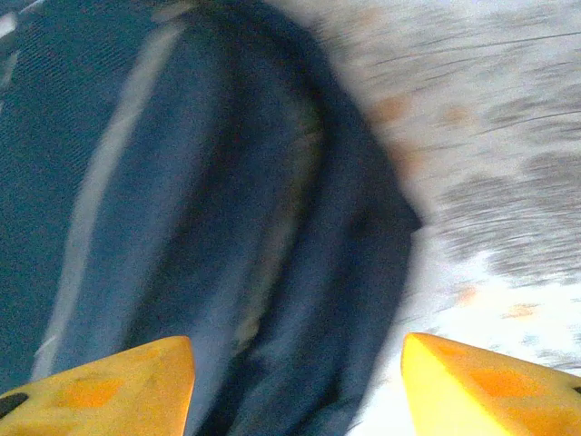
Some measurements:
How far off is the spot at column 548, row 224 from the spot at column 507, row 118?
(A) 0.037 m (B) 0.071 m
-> B
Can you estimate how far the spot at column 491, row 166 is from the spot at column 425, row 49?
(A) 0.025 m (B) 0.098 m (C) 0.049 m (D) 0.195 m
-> B
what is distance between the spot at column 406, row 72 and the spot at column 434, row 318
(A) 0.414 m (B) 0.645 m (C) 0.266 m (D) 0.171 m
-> D
